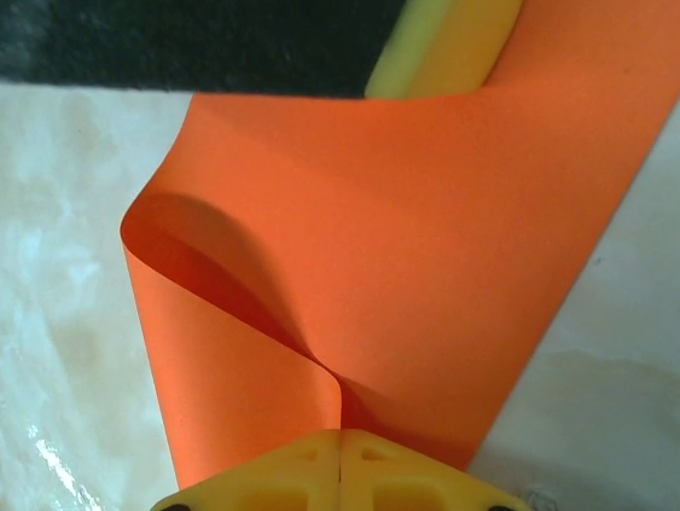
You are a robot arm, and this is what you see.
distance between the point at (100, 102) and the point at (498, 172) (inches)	4.4
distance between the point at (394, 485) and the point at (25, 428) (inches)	5.7
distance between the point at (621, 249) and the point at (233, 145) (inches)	3.1
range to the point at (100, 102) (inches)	5.2
